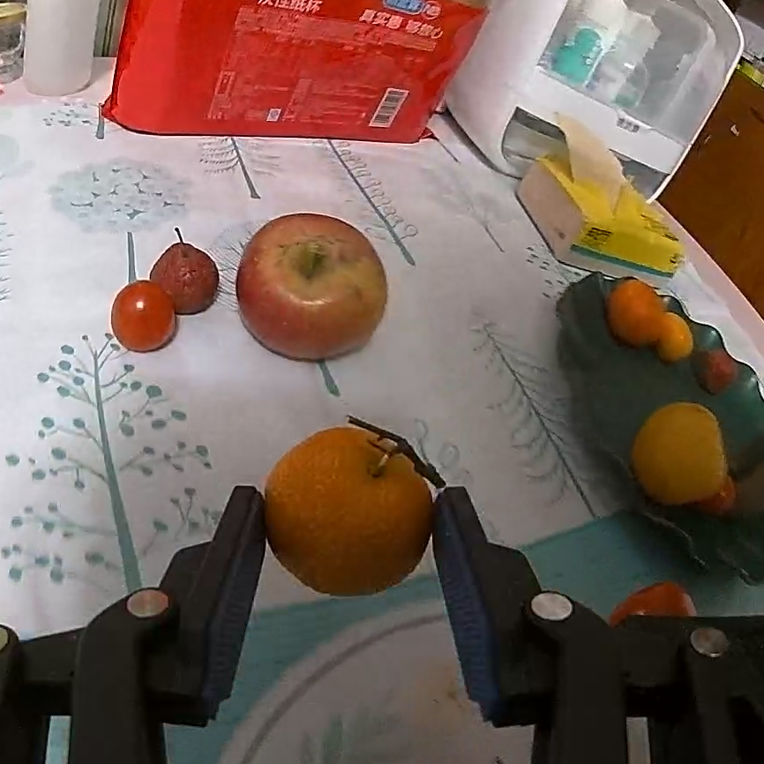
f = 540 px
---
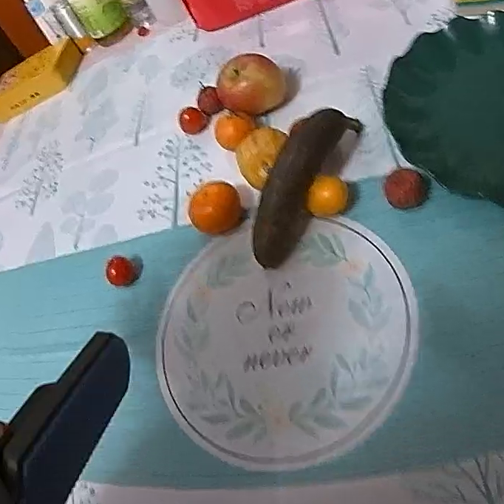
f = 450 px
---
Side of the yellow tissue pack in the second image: left.
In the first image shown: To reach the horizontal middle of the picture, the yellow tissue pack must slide left.
